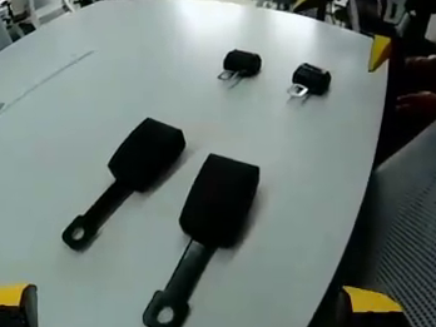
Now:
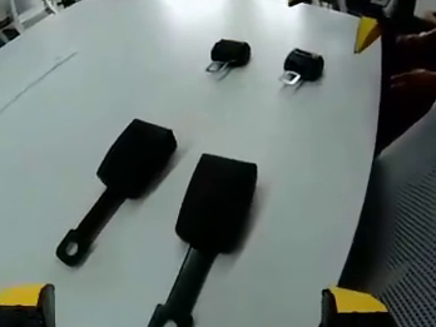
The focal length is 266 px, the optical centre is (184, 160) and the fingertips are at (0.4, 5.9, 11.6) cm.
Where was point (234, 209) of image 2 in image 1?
[236, 208]
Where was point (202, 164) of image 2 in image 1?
[208, 163]
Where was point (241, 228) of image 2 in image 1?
[241, 225]
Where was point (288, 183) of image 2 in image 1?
[290, 187]
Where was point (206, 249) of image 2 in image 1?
[206, 243]
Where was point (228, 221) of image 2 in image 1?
[230, 218]
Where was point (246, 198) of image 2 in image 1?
[247, 198]
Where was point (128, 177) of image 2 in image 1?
[137, 171]
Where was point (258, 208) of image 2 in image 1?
[259, 208]
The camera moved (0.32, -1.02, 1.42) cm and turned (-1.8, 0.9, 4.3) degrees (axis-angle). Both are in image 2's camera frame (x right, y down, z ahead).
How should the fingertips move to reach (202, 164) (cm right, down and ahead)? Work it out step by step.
Same point in image 1: (208, 163)
Lens distortion: too large to triangulate
Depth ≈ 21.8 cm
Right of the camera = (x − centre x) × depth / focal length = (202 − 184) × 21.8 / 266 = 1.5 cm
Down from the camera = (y − centre y) × depth / focal length = (164 − 160) × 21.8 / 266 = 0.3 cm
Offset = (right, down, depth) − fingertips = (1.5, 0.3, 21.8) − (0.4, 5.9, 11.6) = (1.1, -5.6, 10.2) cm
Between the fingers? no
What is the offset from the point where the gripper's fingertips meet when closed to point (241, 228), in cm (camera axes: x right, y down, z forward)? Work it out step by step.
Same point in image 1: (241, 225)
Lens distortion: small
Corrected for the turn = (241, 225) rotated by (1.8, -0.9, -4.3) degrees = (241, 212)
Shift in y = 212 − 228 = -16 px
Pixels from centre = 212 − 160 = 52 px
Depth = (focal length × move down − pixels from centre × move ahead) / shift = (266 × (-1.02) − 52 × 1.42) / (-16) = (-271.32 − 73.84) / (-16) = -345.16 / (-16) = 21.6 cm
Right of the camera ≈ 4.8 cm
Down from the camera ≈ 5.7 cm
Offset = (right, down, depth) − fingertips = (4.8, 5.7, 21.6) − (0.4, 5.9, 11.6) = (4.4, -0.2, 10.0) cm
Between the fingers? no
